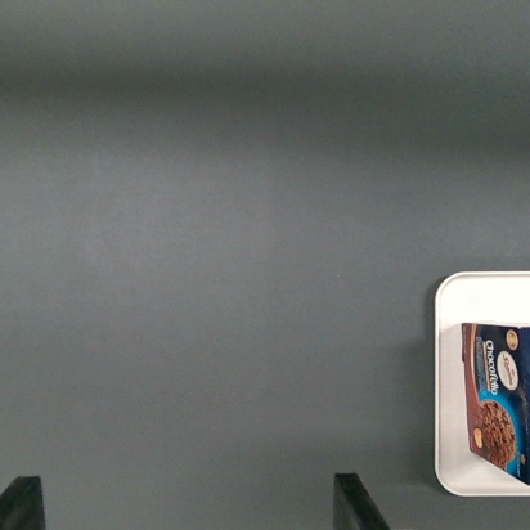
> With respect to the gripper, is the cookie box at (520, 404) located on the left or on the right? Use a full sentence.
To center on the cookie box at (520, 404), the arm must translate right.
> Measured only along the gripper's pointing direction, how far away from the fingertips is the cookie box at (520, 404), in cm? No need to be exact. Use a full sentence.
Looking down the gripper's axis, the fingertips are behind the cookie box at (520, 404) by 17 cm.
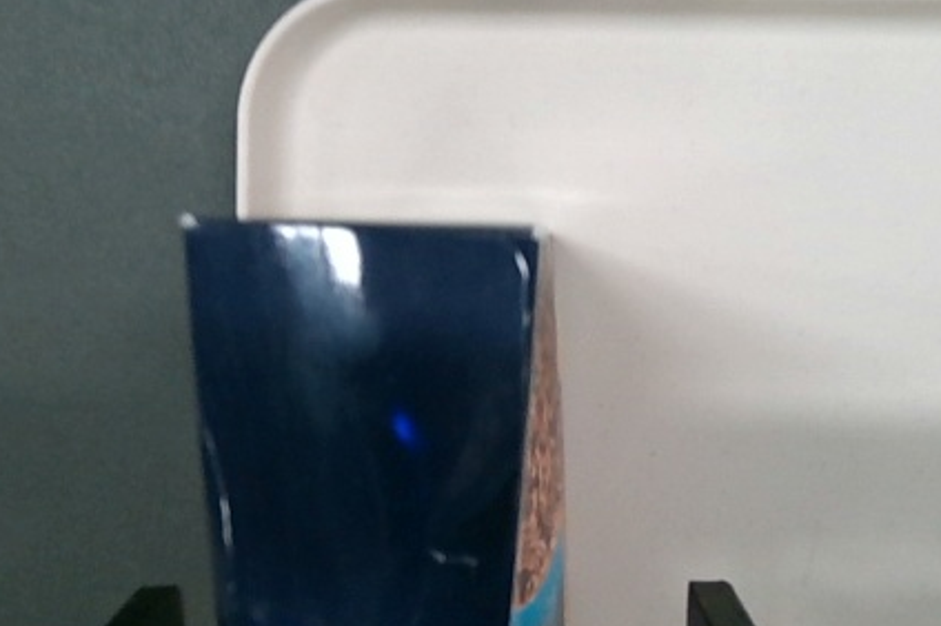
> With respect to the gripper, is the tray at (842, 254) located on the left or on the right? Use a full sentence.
To center on the tray, the arm must translate right.
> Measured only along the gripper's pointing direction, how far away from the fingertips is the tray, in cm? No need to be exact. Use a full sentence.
Looking down the gripper's axis, the fingertips are behind the tray by 4 cm.
